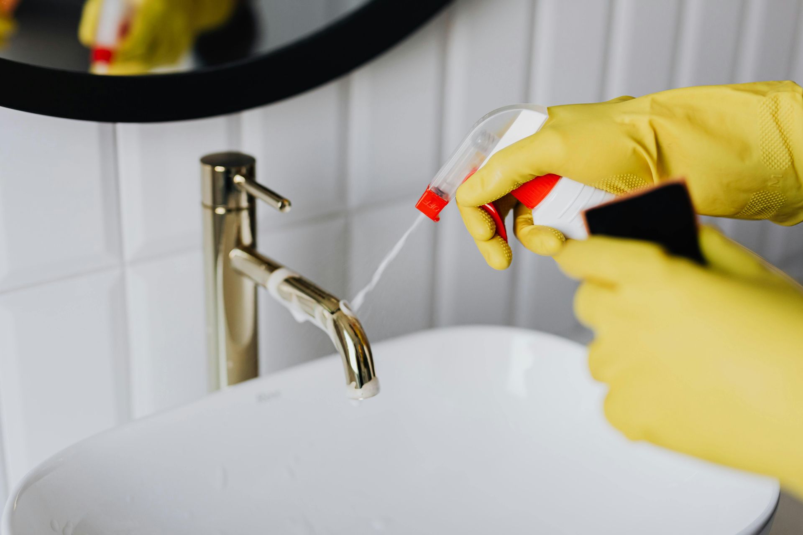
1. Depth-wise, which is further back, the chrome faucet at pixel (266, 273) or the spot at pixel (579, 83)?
the spot at pixel (579, 83)
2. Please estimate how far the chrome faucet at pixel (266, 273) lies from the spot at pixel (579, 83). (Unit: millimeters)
approximately 531 mm
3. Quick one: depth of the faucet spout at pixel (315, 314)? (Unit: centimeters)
approximately 103.8 cm
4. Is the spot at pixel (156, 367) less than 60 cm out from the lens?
nope
